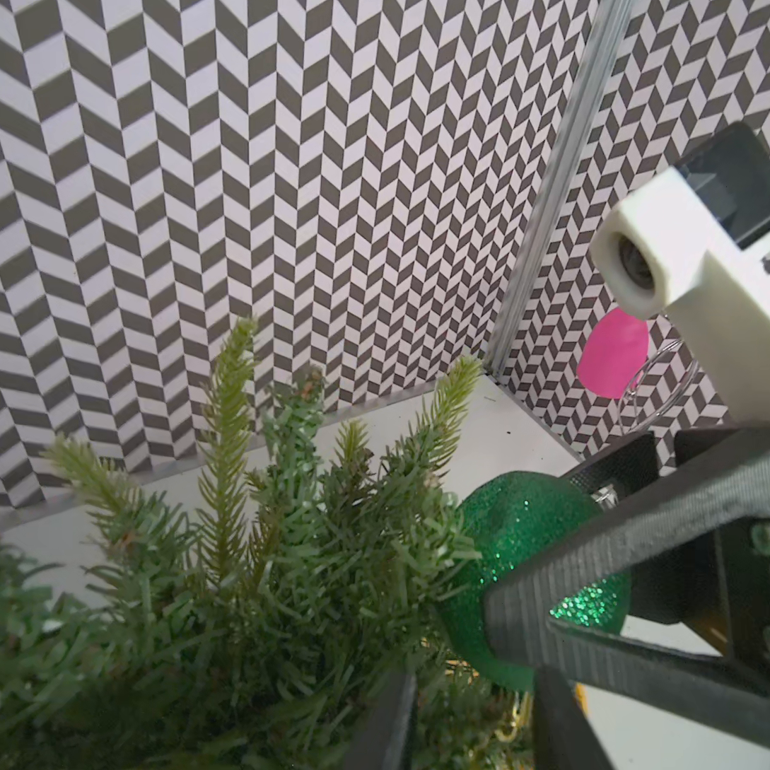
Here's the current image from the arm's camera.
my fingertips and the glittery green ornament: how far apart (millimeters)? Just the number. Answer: 43
